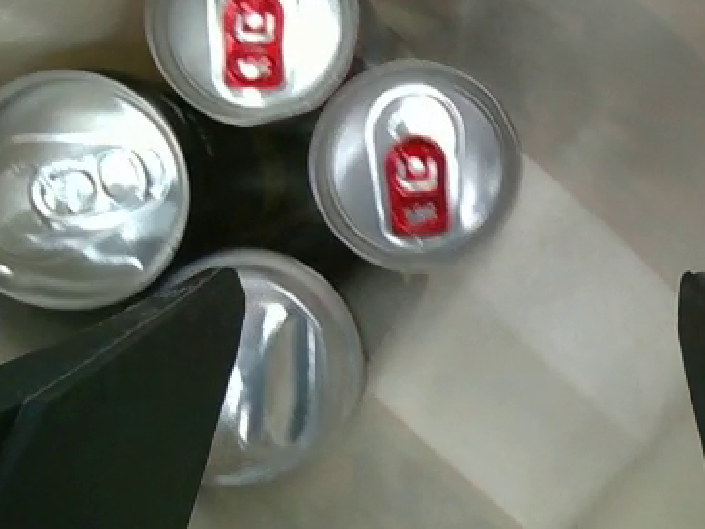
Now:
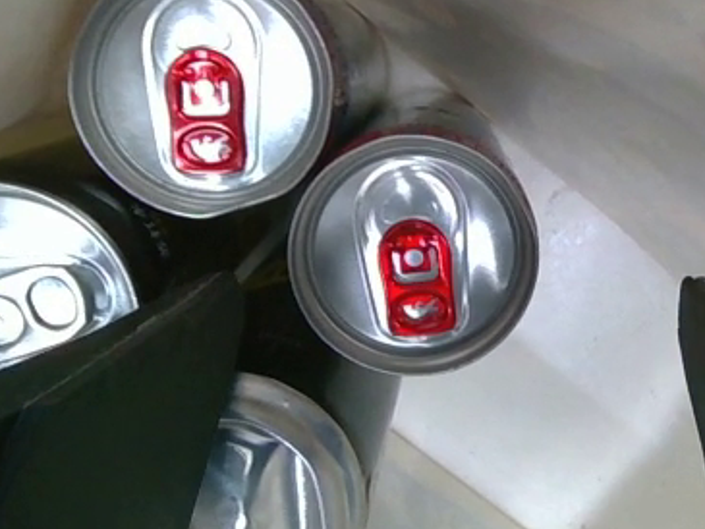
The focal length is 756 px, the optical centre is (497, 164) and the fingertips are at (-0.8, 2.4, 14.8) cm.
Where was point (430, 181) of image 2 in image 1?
[435, 106]
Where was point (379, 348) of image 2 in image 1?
[382, 244]
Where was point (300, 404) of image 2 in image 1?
[313, 279]
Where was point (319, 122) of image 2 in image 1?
[345, 54]
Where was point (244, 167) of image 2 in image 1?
[280, 86]
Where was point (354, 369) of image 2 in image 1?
[359, 272]
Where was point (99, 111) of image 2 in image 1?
[168, 34]
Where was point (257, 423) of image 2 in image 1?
[276, 288]
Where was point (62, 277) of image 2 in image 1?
[130, 158]
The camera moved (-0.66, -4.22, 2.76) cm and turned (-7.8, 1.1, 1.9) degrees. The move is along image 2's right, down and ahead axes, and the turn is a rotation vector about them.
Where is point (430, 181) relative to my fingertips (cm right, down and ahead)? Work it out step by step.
Match in image 1: (435, 106)
Lens distortion: small
Corrected for the turn = (435, 106) rotated by (7.8, -1.1, -1.9) degrees = (415, 3)
Parallax in y = 3 - 181 = -178 px
Pixels from centre = 3 - 164 = -161 px
Depth = (focal length * move down - pixels from centre * move ahead) / parallax = (756 * (-4.22) - (-161) * 2.76) / (-178) = (-3190.32 - (-444.36)) / (-178) = -2745.96 / (-178) = 15.4 cm
Right of the camera = (x - centre x) * depth / focal length = (430 - 497) * 15.4 / 756 = -1.4 cm
Down from the camera = (y - centre y) * depth / focal length = (181 - 164) * 15.4 / 756 = 0.3 cm
Offset = (right, down, depth) - fingertips = (-1.4, 0.3, 15.4) - (-0.8, 2.4, 14.8) = (-0.6, -2.1, 0.6) cm
If I closed now, would that point be between the fingertips? no
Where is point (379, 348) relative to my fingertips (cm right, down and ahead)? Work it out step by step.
Match in image 1: (382, 244)
Lens distortion: small
Corrected for the turn = (382, 244) rotated by (7.8, -1.1, -1.9) degrees = (369, 145)
Parallax in y = 145 - 348 = -203 px
Pixels from centre = 145 - 164 = -19 px
Depth = (focal length * move down - pixels from centre * move ahead) / parallax = (756 * (-4.22) - (-19) * 2.76) / (-203) = (-3190.32 - (-52.44)) / (-203) = -3137.88 / (-203) = 15.5 cm
Right of the camera = (x - centre x) * depth / focal length = (379 - 497) * 15.5 / 756 = -2.4 cm
Down from the camera = (y - centre y) * depth / focal length = (348 - 164) * 15.5 / 756 = 3.8 cm
Offset = (right, down, depth) - fingertips = (-2.4, 3.8, 15.5) - (-0.8, 2.4, 14.8) = (-1.6, 1.4, 0.7) cm
If I closed now, would that point be between the fingertips? maybe
